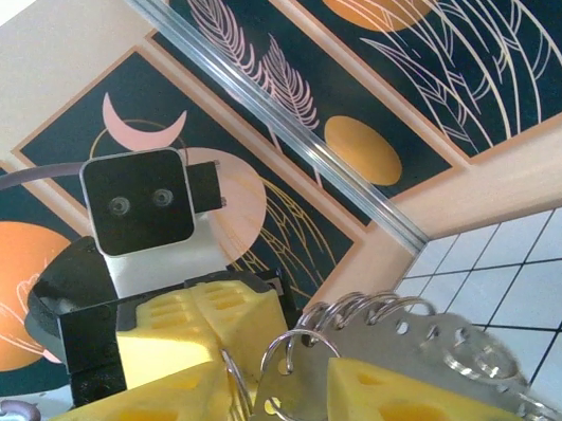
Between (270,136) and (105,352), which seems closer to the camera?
(105,352)

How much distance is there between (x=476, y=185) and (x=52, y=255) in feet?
2.443

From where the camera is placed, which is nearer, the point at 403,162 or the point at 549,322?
the point at 549,322

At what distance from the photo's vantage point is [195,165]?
19.1 centimetres

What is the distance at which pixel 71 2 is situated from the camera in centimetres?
84.7

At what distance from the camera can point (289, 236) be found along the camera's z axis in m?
0.859

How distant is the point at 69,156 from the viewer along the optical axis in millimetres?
788

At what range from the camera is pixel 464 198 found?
28.66 inches

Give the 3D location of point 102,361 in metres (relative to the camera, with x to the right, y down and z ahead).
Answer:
(-0.071, 0.060, 0.161)

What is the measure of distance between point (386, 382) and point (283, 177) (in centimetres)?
81.4

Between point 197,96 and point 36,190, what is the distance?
36.2 centimetres

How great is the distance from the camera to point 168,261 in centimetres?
18.3

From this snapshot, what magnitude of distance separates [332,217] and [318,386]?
777 millimetres

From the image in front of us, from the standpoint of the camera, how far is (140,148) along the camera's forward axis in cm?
82.5

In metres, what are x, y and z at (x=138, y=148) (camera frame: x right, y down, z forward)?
(-0.283, -0.122, 0.824)

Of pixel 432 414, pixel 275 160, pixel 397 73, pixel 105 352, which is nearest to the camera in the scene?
pixel 432 414

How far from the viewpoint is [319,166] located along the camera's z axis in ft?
2.944

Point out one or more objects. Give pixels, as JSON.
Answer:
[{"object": "keyring", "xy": [428, 339]}]
